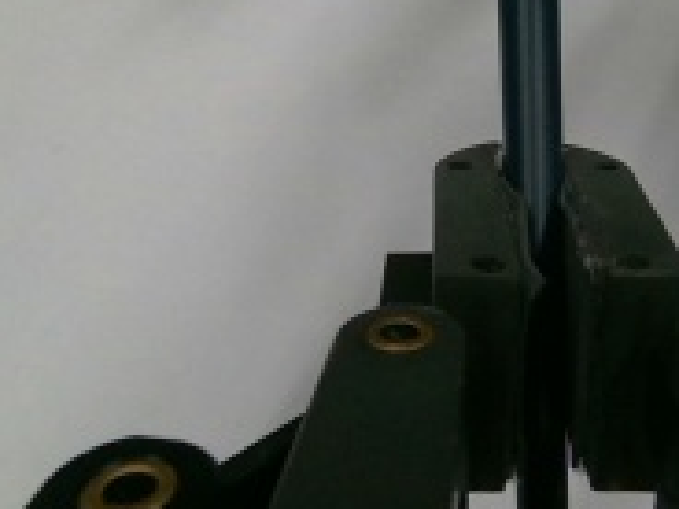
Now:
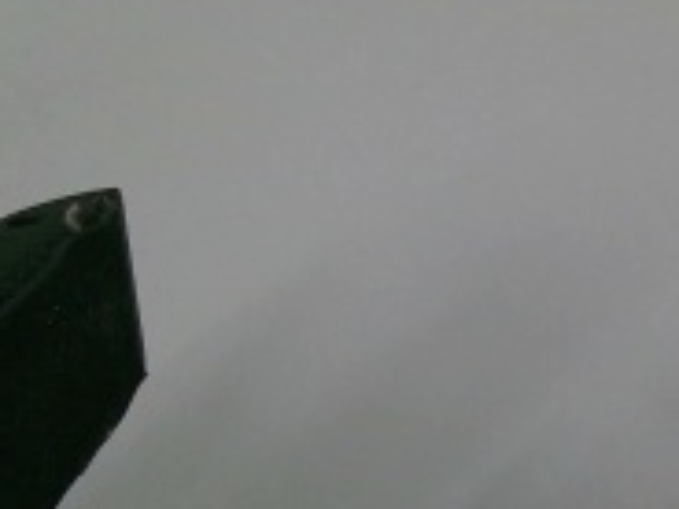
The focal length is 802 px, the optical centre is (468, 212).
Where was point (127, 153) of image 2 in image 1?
out of view
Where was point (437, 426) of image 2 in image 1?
out of view
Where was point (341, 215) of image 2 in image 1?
out of view
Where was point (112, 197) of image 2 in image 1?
on the gripper
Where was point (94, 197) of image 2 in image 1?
on the gripper
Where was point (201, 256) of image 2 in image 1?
out of view
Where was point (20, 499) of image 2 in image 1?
on the gripper
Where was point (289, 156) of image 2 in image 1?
out of view
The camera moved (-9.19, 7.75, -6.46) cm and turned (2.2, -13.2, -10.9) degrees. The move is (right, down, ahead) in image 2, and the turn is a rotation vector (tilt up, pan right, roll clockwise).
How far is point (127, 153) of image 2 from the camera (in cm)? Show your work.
Match in image 1: out of view, so can't triangulate
Depth by eye ≈ 19.5 cm
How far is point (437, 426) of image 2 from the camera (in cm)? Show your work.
Match in image 1: out of view, so can't triangulate
Depth by eye ≈ 14.9 cm
